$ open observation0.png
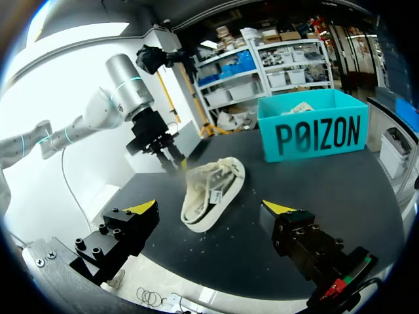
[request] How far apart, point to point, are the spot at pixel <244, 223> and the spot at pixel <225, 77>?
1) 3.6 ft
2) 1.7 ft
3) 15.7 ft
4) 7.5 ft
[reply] 4)
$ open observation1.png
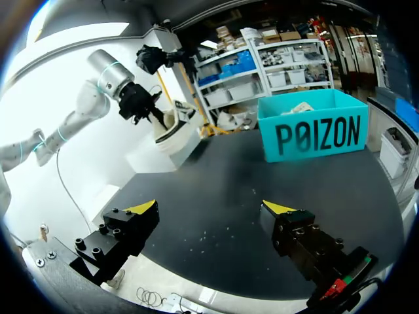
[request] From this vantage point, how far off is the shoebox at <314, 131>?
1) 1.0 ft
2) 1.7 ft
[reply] 1)
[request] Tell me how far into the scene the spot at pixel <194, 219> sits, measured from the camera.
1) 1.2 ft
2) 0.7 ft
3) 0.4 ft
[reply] 1)
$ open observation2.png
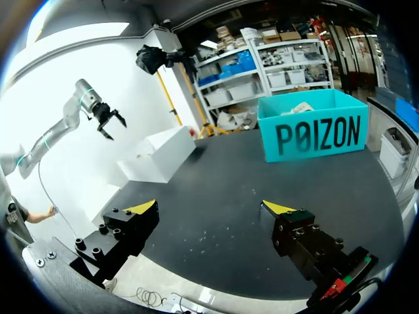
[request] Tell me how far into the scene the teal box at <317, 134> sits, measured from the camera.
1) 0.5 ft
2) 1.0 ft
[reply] 2)
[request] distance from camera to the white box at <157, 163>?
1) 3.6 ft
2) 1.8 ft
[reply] 2)
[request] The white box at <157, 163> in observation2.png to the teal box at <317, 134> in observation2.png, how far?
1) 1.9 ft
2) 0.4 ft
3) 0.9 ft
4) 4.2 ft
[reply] 1)
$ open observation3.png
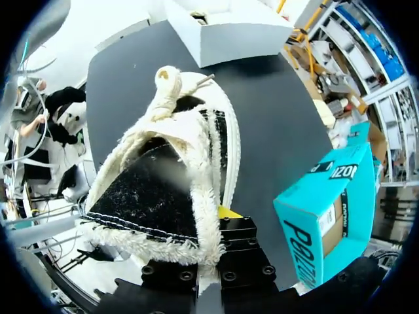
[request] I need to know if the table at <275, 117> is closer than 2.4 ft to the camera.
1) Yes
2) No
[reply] 1)
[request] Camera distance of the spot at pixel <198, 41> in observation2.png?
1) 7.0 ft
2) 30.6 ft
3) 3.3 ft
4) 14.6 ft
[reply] 1)
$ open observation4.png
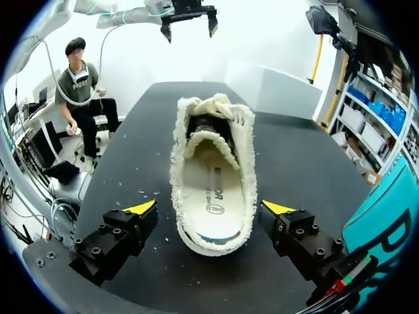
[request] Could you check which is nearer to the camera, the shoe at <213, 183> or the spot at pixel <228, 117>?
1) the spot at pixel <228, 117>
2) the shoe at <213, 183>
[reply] 2)
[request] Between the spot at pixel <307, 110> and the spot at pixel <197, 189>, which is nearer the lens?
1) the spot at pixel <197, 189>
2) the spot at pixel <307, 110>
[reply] 1)
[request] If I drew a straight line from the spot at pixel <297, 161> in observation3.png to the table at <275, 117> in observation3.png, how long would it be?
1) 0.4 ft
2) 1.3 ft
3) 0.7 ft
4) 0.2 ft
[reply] 1)
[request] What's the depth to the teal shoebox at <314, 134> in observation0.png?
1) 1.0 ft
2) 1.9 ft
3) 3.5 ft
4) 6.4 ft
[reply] 1)
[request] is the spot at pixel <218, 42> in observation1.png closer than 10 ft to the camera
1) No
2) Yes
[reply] 2)
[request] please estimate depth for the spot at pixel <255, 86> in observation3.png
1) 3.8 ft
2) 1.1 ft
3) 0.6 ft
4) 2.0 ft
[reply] 2)
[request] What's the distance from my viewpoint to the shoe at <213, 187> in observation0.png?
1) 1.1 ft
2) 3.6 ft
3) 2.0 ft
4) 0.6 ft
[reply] 1)
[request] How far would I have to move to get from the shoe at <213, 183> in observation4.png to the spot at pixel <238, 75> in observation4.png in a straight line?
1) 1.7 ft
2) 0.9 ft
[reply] 1)
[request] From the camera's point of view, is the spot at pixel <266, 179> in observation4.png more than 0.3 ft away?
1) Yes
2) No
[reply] 1)
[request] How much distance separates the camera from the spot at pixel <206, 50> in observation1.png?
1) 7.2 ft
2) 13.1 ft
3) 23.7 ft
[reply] 1)
